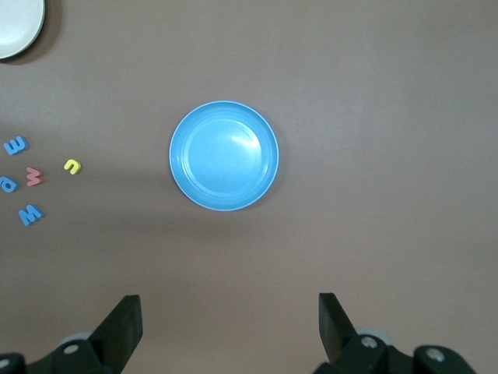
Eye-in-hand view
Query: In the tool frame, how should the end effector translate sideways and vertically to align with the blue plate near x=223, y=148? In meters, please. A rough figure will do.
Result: left: 0.04; up: 0.09
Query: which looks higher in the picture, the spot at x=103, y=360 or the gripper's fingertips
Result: The gripper's fingertips
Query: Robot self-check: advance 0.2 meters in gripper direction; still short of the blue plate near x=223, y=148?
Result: Yes
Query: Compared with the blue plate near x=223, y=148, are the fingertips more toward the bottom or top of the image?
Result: Bottom
